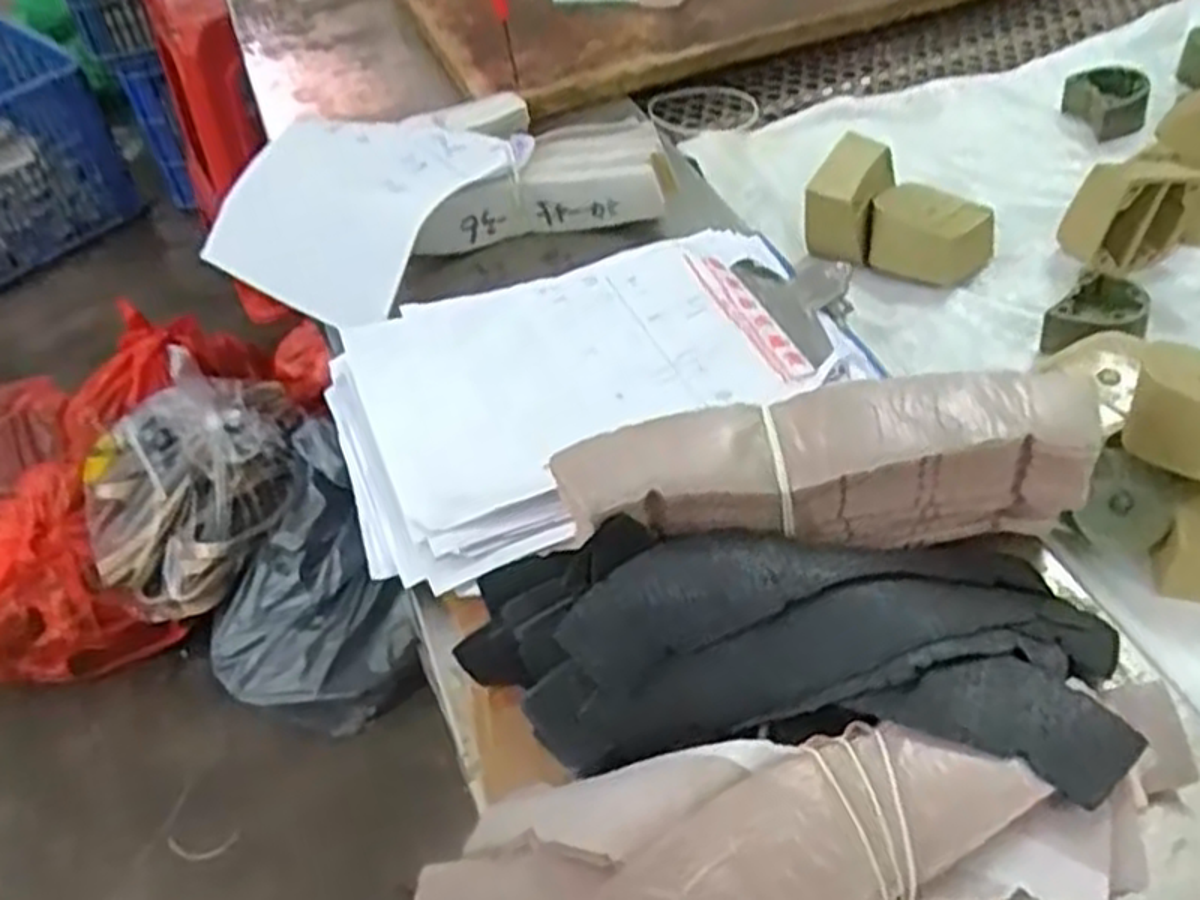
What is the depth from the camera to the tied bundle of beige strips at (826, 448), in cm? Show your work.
Edge pixels: (556, 483), (1102, 445)
Physical size parallel to the image plane ~ 19.8 cm
Apparent size = sqrt((1102 - 556)**2 + (483 - 445)**2) = 547 px
Focal length ~ 1010 px
Distance from the camera = focal length * physical size / apparent size = 1010 * 19.8 / 547 = 36.6 cm
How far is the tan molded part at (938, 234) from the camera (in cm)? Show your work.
Edge pixels: (869, 234), (994, 234)
Physical size parallel to the image plane ~ 6.7 cm
Apparent size = 994 - 869 = 125 px
Distance from the camera = focal length * physical size / apparent size = 1010 * 6.7 / 125 = 54.1 cm
